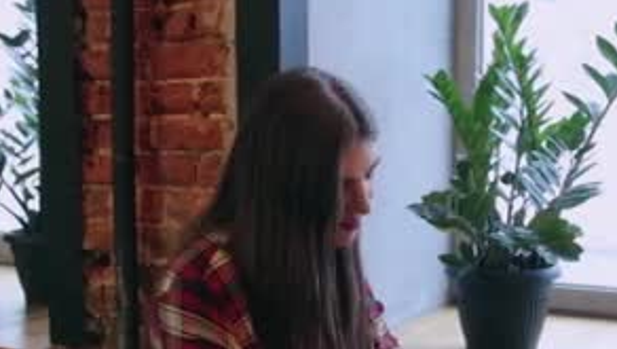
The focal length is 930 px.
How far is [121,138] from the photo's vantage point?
6.07 ft

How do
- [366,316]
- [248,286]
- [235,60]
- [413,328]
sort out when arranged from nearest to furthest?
[248,286]
[366,316]
[235,60]
[413,328]

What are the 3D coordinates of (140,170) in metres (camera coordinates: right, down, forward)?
(-0.33, -0.01, 1.88)

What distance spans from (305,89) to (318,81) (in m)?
0.03

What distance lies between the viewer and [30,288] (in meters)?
2.40

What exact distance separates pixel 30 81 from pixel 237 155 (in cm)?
132

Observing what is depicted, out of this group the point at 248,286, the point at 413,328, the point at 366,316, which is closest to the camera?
the point at 248,286

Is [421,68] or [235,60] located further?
[421,68]

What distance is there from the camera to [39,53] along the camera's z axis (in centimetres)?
197

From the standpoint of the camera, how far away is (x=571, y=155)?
6.14 ft

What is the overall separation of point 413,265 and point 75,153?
2.63ft

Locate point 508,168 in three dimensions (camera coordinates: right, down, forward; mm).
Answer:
(445, -15, 2062)

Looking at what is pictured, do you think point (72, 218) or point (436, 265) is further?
point (436, 265)

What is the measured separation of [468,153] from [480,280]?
26 centimetres

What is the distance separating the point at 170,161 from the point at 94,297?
34 centimetres

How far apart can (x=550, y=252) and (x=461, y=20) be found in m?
0.80

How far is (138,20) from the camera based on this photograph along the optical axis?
1.86 metres

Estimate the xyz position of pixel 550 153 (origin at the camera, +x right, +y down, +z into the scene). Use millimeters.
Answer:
(483, -43, 1841)

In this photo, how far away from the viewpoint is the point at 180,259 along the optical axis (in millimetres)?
1255

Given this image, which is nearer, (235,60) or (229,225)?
(229,225)

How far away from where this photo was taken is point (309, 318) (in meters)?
1.27

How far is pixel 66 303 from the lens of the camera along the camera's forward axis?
6.50ft

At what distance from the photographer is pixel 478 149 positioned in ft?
6.11
